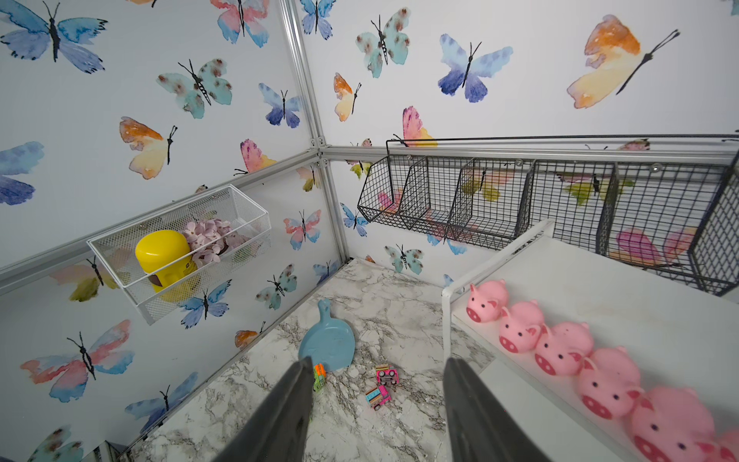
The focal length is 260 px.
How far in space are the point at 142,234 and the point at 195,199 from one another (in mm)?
111

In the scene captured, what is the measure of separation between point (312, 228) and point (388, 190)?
1.048 feet

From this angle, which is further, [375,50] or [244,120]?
[244,120]

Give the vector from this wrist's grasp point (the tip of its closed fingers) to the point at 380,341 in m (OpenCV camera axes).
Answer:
(0.023, 0.217, 0.570)

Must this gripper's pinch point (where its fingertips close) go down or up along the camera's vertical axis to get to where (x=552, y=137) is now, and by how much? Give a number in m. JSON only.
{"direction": "up", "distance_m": 0.199}

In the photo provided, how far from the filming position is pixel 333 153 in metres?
0.80

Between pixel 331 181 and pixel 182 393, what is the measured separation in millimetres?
687

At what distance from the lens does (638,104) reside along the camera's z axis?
390 millimetres

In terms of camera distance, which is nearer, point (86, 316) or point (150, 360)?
point (86, 316)

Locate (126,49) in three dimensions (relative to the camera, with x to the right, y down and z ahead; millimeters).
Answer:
(-469, -321, 493)

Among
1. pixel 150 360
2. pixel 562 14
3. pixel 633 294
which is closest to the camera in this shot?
pixel 633 294

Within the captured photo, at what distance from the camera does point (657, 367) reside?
7.92 inches

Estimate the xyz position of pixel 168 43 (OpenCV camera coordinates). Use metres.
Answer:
(-0.424, -0.360, 0.536)

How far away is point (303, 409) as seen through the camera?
0.09 meters

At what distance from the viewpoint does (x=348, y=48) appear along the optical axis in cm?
64.2

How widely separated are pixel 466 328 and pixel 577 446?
0.689 ft

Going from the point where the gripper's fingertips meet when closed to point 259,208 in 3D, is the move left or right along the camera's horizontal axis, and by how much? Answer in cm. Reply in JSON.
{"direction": "left", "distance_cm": 24.4}

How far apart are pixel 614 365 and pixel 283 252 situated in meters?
0.79

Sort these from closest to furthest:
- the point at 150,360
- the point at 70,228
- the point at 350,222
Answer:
the point at 70,228
the point at 150,360
the point at 350,222

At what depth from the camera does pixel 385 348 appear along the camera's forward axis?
0.65m

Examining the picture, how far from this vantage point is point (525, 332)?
0.721ft

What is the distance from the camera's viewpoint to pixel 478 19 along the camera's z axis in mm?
464

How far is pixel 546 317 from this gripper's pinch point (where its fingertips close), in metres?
0.24

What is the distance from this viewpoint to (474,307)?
25.7cm

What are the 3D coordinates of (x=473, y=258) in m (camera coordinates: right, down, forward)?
(0.268, 0.071, 0.680)

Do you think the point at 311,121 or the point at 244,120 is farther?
the point at 311,121

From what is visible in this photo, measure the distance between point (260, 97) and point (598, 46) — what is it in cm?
71.1
